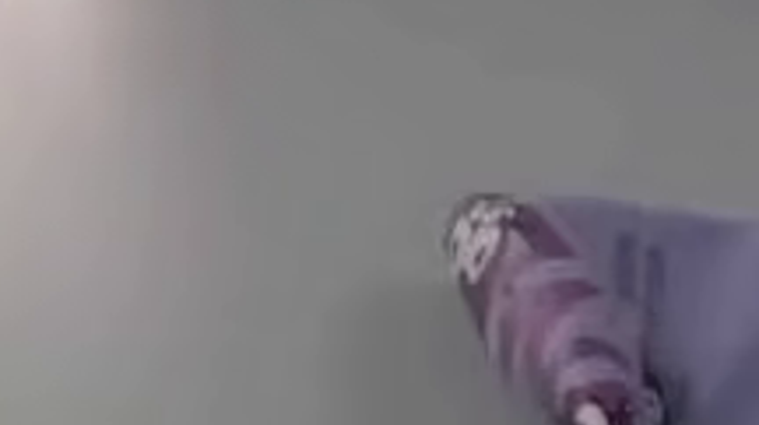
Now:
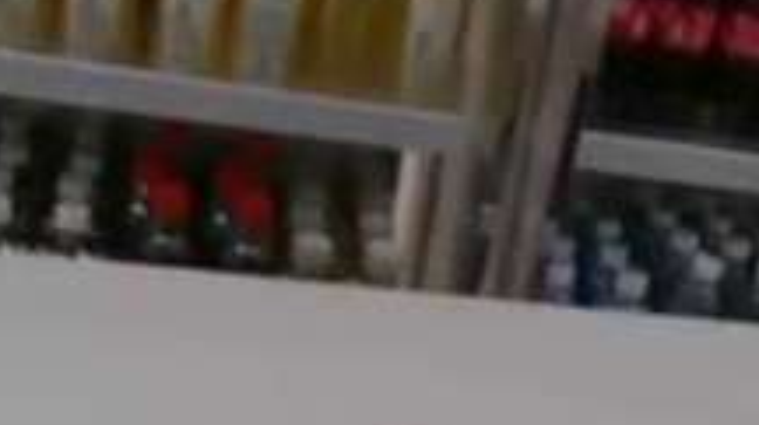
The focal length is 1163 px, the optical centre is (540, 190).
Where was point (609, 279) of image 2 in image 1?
out of view
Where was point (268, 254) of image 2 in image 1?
out of view
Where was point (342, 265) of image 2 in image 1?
out of view
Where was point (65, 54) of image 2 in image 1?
out of view
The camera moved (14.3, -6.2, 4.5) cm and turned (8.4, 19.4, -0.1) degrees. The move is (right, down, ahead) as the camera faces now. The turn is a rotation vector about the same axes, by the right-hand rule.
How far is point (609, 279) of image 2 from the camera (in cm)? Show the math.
Same point in image 1: out of view, so can't triangulate
Depth by eye ≈ 125.2 cm
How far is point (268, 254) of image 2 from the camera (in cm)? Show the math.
Same point in image 1: out of view, so can't triangulate
Depth by eye ≈ 110.8 cm
